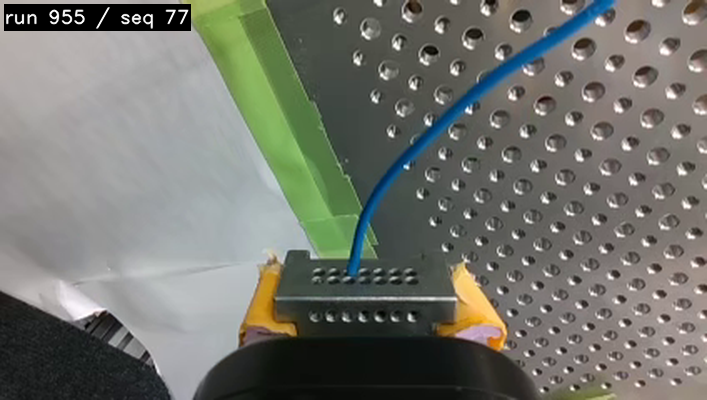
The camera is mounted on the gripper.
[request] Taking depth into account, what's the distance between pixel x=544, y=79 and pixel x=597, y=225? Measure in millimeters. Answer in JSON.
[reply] {"answer_mm": 87}
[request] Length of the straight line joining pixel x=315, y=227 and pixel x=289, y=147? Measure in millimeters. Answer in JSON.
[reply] {"answer_mm": 57}
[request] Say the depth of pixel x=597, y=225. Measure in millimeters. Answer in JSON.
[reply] {"answer_mm": 260}
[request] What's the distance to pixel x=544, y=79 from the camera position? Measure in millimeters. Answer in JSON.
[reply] {"answer_mm": 220}
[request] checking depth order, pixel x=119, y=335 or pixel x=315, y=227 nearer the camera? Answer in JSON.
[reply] {"answer": "pixel x=315, y=227"}
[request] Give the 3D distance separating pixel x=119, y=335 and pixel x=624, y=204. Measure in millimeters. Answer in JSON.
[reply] {"answer_mm": 480}
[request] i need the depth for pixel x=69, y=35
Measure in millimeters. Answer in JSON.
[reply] {"answer_mm": 271}
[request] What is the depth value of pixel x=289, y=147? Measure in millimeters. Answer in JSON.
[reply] {"answer_mm": 276}
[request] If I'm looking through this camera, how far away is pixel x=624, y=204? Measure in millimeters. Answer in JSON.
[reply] {"answer_mm": 249}
